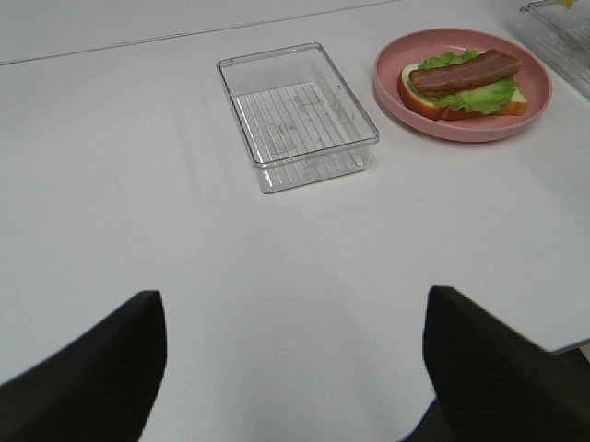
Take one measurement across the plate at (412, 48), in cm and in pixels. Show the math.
True span ≈ 20.5 cm
Opposite edges: (374, 85), (551, 85)
Span in the image = 551 − 374 = 177 px
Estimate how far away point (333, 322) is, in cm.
38.0
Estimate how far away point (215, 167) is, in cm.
50.0
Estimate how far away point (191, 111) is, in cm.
56.1
